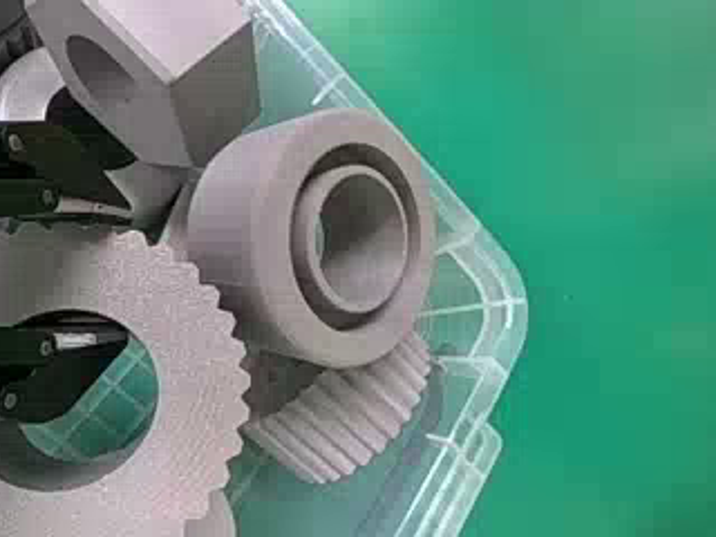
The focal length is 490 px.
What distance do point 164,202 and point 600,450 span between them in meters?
0.44

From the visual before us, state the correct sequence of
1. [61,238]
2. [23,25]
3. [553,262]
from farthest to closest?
[553,262]
[23,25]
[61,238]

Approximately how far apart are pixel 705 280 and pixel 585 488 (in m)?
0.32

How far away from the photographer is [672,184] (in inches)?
23.81

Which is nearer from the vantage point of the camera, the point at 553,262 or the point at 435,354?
the point at 435,354

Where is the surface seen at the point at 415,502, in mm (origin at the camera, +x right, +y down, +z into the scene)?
(23, 96, 198)

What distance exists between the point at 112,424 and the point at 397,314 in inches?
7.00

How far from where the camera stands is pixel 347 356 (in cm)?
19.5

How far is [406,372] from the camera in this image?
0.791 feet

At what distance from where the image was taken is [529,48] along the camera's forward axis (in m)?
0.53

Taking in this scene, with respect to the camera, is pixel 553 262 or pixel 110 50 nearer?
pixel 110 50

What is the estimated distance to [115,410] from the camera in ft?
0.87

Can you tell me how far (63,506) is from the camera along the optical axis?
0.420 feet

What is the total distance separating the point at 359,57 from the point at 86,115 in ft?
0.81

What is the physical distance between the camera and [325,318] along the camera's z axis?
7.64 inches

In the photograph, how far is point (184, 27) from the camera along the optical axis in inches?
6.95

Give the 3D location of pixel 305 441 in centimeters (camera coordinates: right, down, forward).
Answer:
(-2.5, 8.2, 22.7)

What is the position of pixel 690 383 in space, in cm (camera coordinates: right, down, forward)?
(35.9, 12.5, 54.5)

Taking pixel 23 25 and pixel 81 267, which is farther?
pixel 23 25

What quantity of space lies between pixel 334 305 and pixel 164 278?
0.220 ft

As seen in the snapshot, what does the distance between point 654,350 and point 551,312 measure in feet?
0.50

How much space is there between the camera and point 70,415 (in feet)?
0.83

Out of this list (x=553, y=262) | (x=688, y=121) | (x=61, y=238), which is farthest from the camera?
(x=688, y=121)
